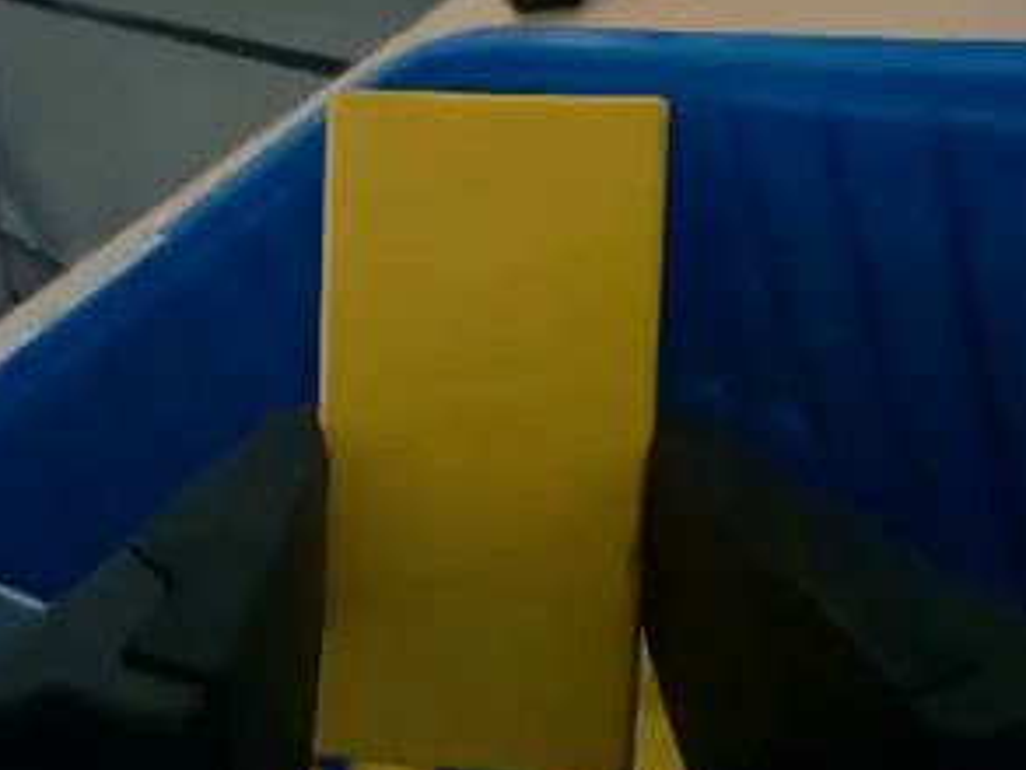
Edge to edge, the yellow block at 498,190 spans 1.1 in.
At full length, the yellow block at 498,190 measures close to 2.3 in.
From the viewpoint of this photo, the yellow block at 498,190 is 3.8 in away.
